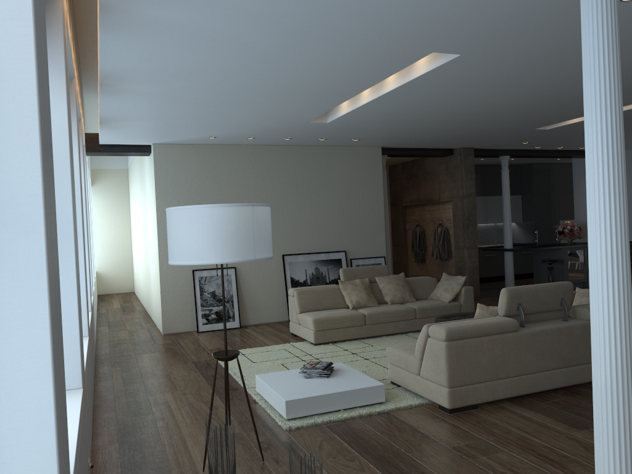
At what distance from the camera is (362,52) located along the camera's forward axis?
456cm

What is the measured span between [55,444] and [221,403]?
3.59 metres

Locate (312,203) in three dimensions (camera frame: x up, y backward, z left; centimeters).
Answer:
(57, -950, 6)

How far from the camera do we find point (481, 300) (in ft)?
35.2

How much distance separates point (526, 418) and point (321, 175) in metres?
6.07

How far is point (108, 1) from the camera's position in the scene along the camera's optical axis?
11.0 feet

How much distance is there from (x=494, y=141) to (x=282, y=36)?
6948 millimetres

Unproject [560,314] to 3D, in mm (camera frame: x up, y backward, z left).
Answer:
(-731, -5163, -2309)

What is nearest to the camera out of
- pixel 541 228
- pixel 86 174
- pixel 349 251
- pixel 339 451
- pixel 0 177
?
pixel 0 177

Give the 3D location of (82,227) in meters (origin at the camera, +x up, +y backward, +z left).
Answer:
(0.09, -4.91, 2.09)

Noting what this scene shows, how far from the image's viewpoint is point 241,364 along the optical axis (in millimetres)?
6344

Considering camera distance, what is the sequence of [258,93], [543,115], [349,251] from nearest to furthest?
1. [258,93]
2. [543,115]
3. [349,251]

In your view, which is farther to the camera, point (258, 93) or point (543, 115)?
point (543, 115)

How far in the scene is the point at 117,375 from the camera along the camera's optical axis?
6.17 m

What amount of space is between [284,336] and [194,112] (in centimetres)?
343

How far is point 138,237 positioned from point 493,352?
995 centimetres

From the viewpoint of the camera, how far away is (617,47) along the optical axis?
96.5 inches

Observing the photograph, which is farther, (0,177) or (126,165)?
(126,165)

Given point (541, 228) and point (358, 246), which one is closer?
point (358, 246)

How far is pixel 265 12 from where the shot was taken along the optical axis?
363cm

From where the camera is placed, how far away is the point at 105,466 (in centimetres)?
372

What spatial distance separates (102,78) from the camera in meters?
4.94

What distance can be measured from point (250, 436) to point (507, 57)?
12.8 feet
